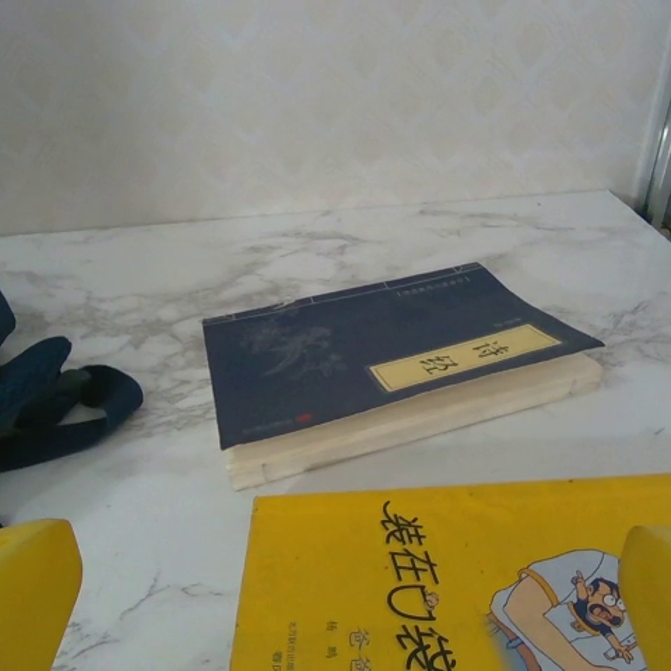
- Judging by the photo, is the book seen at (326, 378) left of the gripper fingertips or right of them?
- Left.
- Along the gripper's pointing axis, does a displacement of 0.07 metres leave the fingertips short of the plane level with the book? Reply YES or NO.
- YES.
